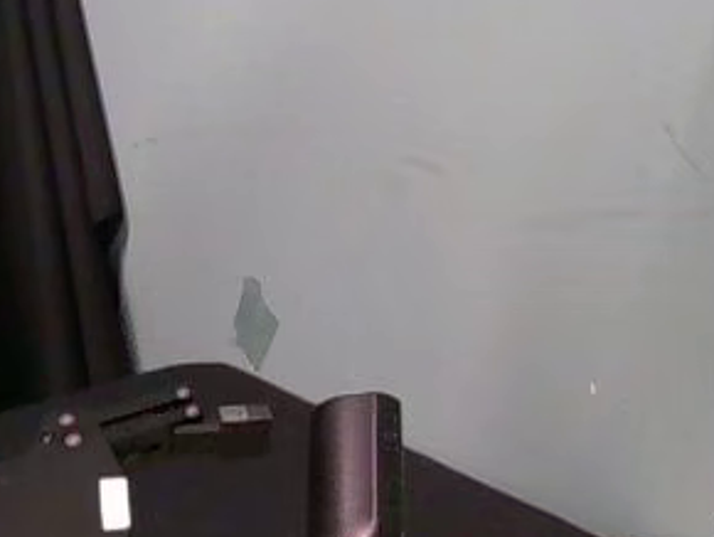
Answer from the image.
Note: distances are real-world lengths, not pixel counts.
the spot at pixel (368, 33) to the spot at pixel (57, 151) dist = 16 inches
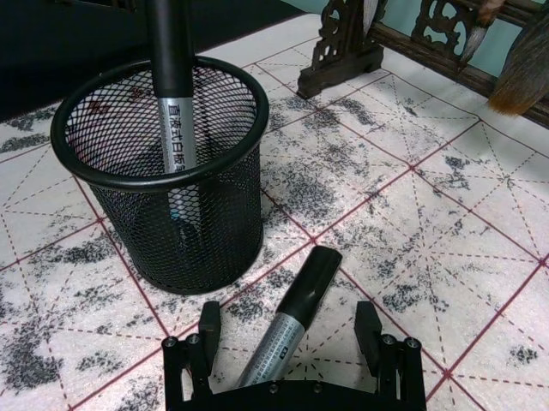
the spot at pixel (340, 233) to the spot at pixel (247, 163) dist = 4 inches
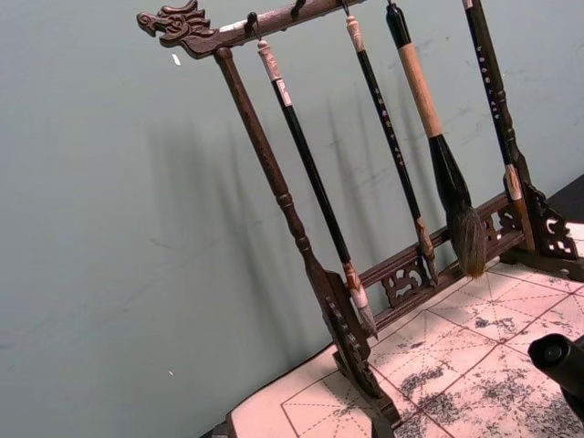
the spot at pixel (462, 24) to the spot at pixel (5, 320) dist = 22 inches
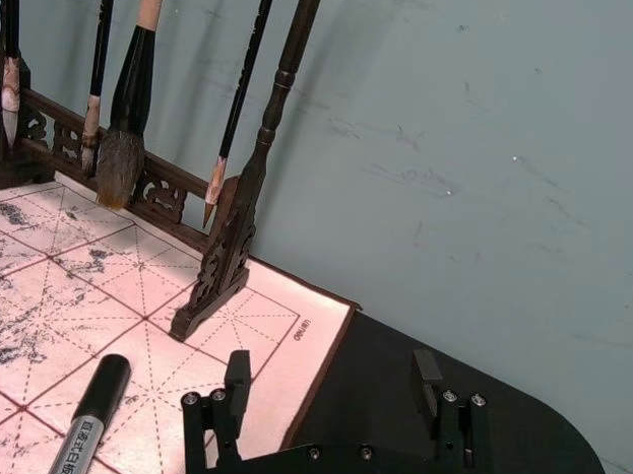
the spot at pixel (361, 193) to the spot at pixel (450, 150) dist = 4 inches
